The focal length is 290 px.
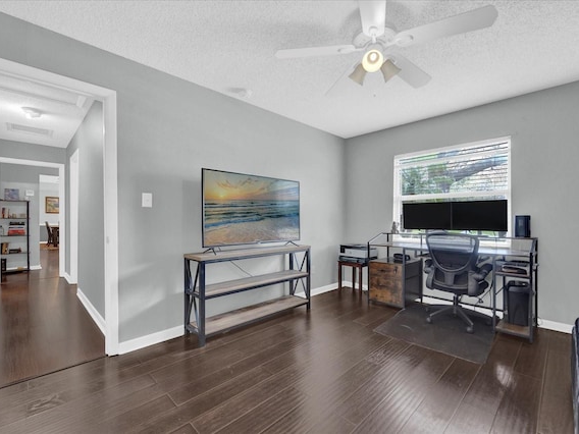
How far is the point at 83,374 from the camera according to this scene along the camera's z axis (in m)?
2.17

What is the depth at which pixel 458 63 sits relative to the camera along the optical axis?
252 centimetres

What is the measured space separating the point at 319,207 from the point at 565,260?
2886mm

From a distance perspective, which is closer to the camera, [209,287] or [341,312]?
[209,287]

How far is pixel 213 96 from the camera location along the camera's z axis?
10.3 feet

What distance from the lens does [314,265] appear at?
171 inches

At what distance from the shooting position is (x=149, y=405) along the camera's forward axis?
5.91 ft

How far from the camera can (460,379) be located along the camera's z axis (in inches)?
81.1

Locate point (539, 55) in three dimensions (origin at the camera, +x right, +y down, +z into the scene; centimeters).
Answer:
(211, -136, 236)

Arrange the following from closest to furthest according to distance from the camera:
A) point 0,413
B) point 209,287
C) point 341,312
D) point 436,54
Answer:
1. point 0,413
2. point 436,54
3. point 209,287
4. point 341,312

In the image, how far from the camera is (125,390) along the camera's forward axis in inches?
77.2

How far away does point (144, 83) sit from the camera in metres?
2.64

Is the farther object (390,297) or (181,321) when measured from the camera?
(390,297)

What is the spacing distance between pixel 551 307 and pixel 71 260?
6784mm

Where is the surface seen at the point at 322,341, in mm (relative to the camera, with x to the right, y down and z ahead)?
(317, 1184, 2707)

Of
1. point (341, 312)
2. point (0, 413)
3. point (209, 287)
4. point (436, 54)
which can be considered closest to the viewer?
point (0, 413)

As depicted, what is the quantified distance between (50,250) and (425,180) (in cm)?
1107

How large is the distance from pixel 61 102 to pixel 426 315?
4841 mm

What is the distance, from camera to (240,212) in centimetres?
312

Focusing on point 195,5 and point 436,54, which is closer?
point 195,5

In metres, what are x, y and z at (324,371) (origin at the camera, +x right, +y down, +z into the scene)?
(0.27, 1.18, 2.19)

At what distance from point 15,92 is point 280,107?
2794 mm

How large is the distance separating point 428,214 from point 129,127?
3.56m
